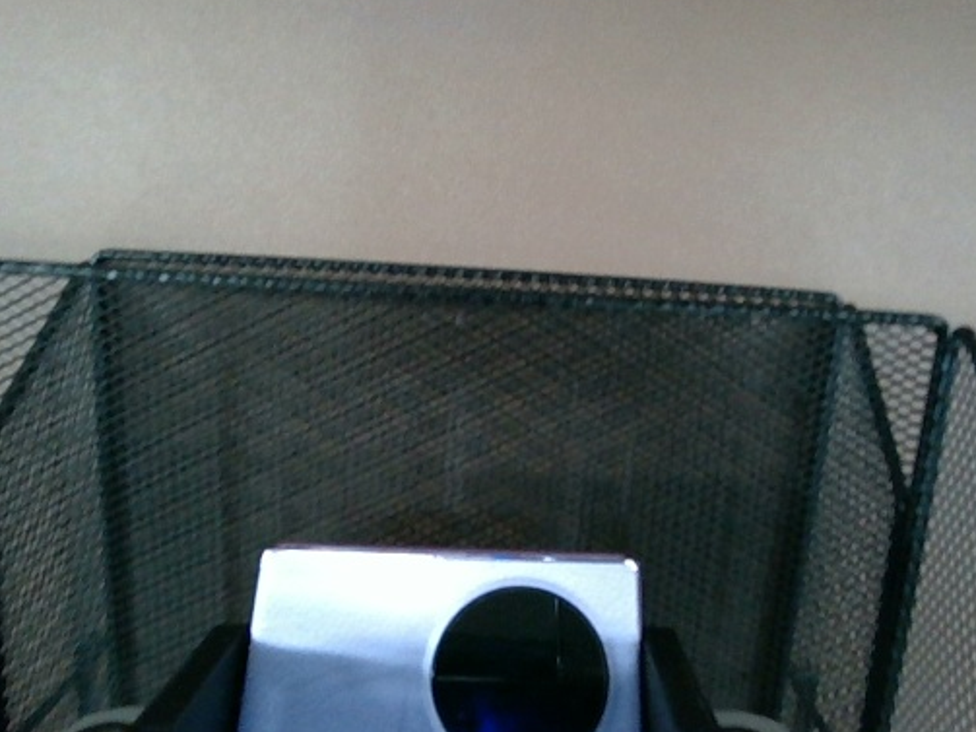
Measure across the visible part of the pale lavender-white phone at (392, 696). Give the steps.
Actual size ≈ 7.2 cm
Opposite edges: (243, 696), (637, 696)
Size in pixels = 637 − 243 = 394 px
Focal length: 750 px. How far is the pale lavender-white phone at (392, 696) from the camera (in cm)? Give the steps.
Distance from the camera = focal length × actual size ÷ size in pixels = 750 × 7.2 ÷ 394 = 13.7 cm
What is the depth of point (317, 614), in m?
0.139
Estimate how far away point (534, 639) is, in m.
0.137
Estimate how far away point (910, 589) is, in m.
0.187
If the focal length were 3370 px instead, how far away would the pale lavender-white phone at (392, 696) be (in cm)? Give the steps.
Distance from the camera = focal length × actual size ÷ size in pixels = 3370 × 7.2 ÷ 394 = 61.6 cm
